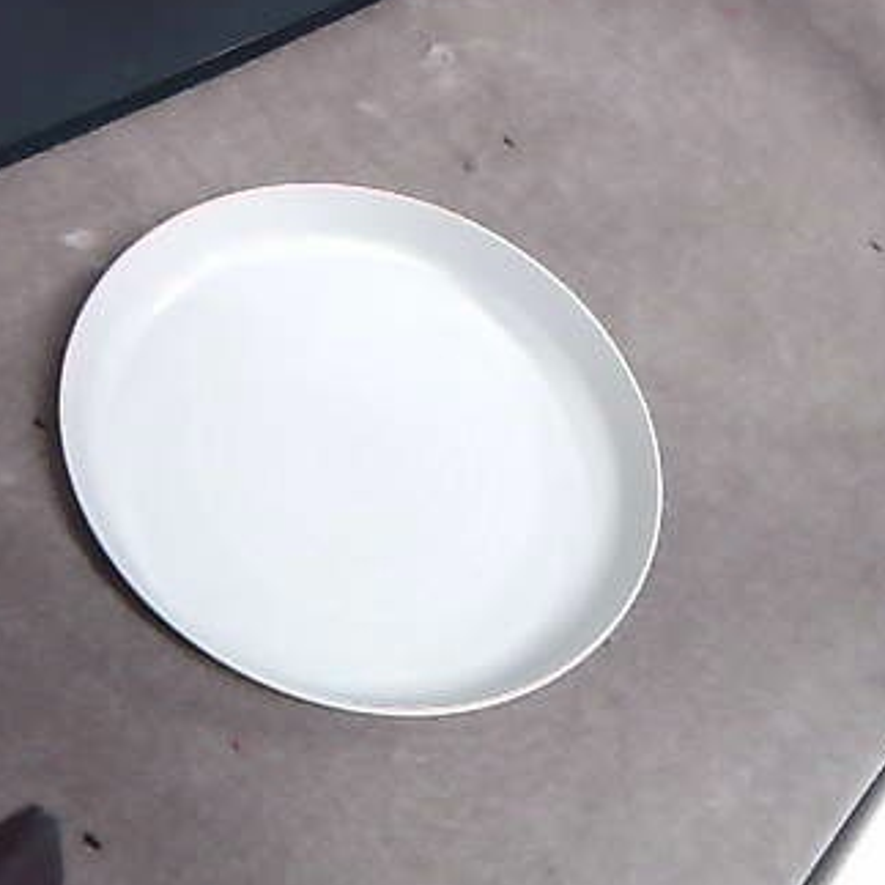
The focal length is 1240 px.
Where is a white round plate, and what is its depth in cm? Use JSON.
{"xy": [360, 445], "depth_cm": 39.4}
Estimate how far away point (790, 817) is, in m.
0.391
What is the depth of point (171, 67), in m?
0.434
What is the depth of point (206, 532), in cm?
36.1
